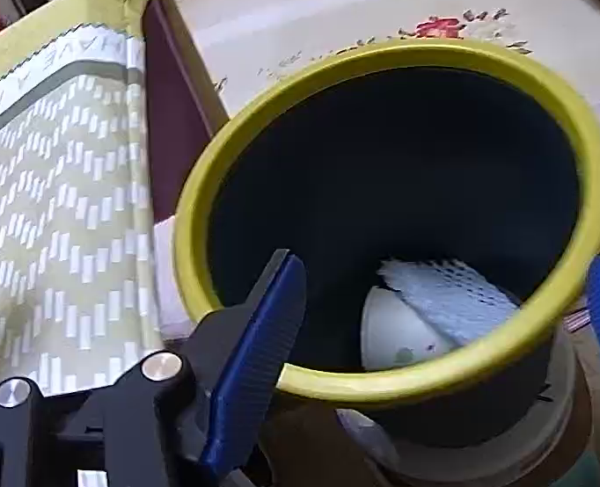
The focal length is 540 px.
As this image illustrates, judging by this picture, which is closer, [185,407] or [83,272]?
[185,407]

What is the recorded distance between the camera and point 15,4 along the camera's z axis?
7.166 feet

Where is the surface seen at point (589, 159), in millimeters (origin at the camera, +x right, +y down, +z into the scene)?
(135, -36, 226)

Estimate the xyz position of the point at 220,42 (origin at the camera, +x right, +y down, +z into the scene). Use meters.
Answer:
(-0.239, -0.540, 1.429)

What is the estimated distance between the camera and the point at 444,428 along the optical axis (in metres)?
0.39

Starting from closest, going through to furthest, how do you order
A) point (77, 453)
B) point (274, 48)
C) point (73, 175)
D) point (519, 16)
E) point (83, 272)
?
point (77, 453) < point (83, 272) < point (73, 175) < point (519, 16) < point (274, 48)

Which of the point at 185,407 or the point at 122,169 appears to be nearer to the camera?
the point at 185,407

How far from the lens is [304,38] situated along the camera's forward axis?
50.63 inches

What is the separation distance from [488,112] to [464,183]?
63mm

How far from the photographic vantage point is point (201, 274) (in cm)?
28.3

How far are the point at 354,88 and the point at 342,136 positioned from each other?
0.04m

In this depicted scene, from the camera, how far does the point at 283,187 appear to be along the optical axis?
14.44 inches

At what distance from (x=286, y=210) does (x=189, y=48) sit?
29.8 centimetres

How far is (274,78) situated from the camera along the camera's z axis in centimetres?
121.5

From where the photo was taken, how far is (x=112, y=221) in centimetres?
26.9

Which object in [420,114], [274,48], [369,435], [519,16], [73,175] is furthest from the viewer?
[274,48]

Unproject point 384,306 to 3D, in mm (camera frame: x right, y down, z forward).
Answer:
(66, 51, 428)

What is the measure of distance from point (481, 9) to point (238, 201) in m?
1.03

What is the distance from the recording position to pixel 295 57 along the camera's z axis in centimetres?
124.9

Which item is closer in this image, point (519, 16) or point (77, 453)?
point (77, 453)

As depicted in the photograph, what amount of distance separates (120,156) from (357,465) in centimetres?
71.5

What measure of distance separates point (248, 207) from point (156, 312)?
0.416 feet

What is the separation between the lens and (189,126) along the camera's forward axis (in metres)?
0.63
